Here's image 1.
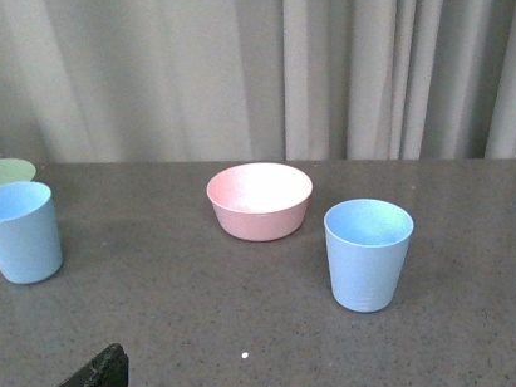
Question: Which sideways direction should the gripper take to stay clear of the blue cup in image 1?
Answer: left

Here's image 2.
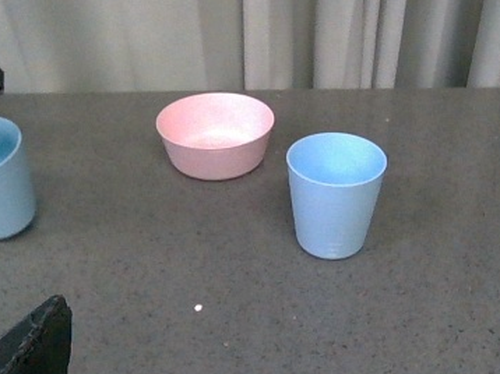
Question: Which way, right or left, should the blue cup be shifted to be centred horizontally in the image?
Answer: left

